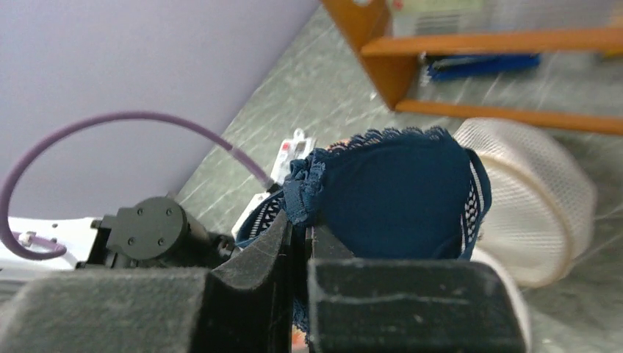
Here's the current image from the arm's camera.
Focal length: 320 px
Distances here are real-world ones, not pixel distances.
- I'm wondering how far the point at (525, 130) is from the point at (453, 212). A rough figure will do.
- Approximately 23 centimeters.
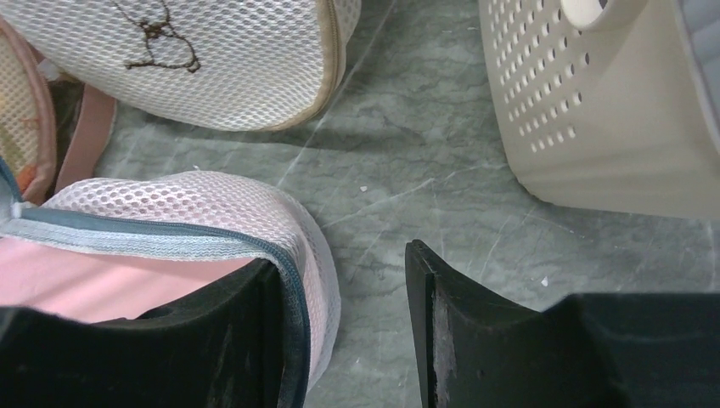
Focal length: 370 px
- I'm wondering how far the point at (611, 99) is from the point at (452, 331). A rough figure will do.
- Approximately 9 centimeters.
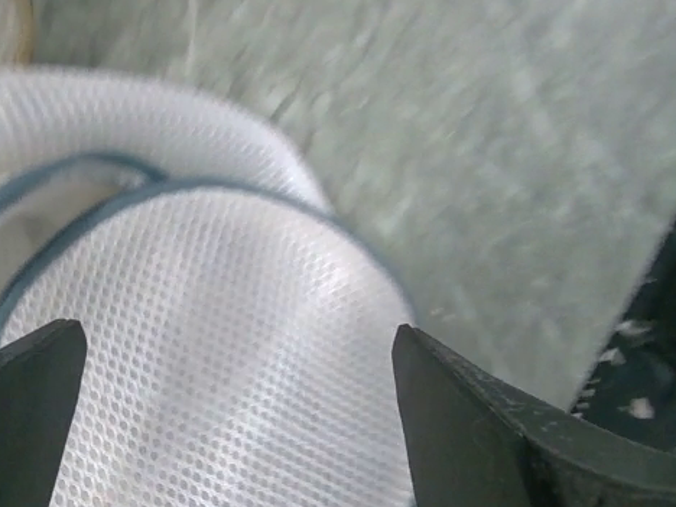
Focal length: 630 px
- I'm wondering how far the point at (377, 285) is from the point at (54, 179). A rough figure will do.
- Approximately 12 centimeters.
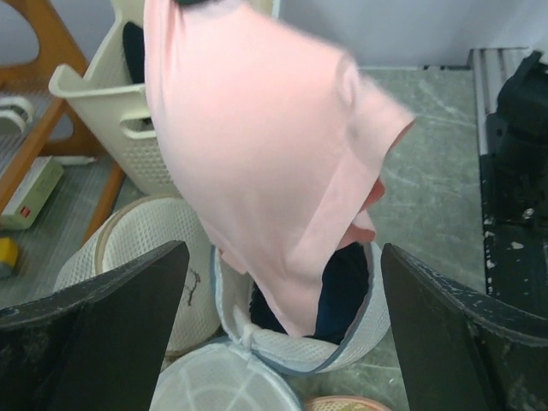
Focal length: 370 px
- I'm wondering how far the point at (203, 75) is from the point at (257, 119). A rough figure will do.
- Approximately 3 centimeters.
